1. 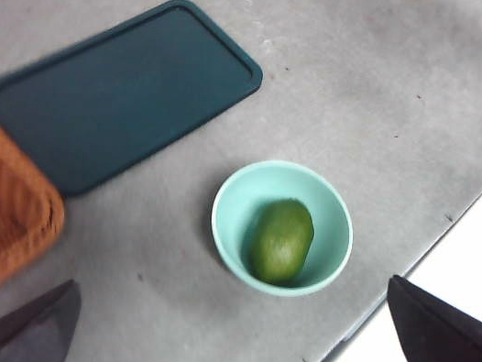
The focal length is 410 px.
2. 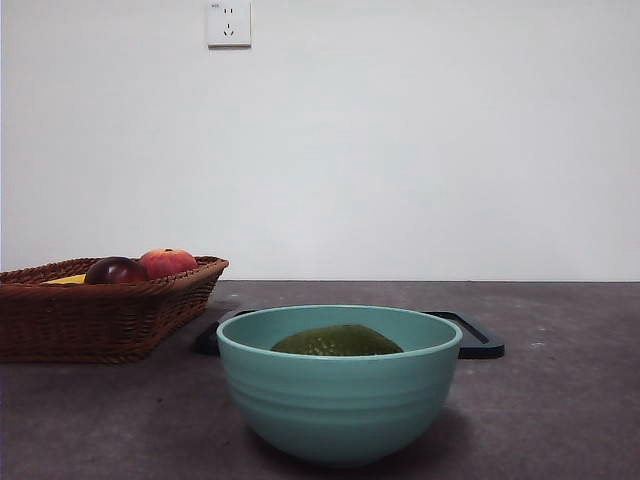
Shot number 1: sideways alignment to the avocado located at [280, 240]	37 mm to the right
